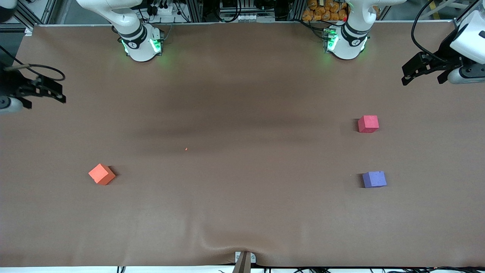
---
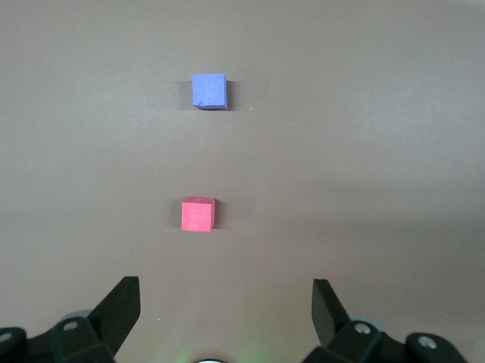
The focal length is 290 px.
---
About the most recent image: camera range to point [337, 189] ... 637 millimeters
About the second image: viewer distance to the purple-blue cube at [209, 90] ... 559 millimeters
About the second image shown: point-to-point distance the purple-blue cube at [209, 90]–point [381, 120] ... 361 millimeters
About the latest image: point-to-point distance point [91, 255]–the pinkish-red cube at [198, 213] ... 292 millimeters
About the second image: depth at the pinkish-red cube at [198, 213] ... 593 millimeters
